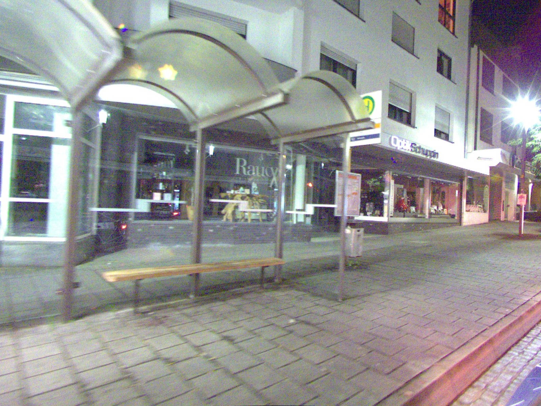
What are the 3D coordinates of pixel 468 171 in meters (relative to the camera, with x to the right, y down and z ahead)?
(10.70, -1.67, 17.93)

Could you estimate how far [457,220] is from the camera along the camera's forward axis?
1743cm

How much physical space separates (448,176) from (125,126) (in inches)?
593

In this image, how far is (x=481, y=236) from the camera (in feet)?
41.6

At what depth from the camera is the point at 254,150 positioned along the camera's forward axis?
10087 millimetres

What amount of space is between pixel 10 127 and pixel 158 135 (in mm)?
3067

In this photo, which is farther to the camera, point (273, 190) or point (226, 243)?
point (273, 190)

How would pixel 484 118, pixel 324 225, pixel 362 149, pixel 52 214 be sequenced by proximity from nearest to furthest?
pixel 52 214 → pixel 362 149 → pixel 324 225 → pixel 484 118

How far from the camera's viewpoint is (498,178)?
22.6 meters

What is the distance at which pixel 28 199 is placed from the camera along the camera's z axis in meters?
3.45

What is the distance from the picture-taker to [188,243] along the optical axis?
8.88 meters

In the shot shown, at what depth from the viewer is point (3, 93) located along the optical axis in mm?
6152

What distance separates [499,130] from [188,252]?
21.0 meters

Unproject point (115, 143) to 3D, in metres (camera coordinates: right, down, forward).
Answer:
(-3.53, -1.29, 7.70)

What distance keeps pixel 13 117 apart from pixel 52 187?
183 centimetres

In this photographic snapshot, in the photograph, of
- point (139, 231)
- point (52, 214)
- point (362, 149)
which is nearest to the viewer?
point (52, 214)

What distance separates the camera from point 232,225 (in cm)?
932

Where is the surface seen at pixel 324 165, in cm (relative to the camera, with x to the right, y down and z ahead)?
(231, -151, 1414)

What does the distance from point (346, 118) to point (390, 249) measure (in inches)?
224

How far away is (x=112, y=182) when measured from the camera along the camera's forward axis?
25.2 ft

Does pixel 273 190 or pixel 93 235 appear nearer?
pixel 93 235

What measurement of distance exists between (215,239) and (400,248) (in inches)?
200

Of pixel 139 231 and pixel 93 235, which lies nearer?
pixel 93 235
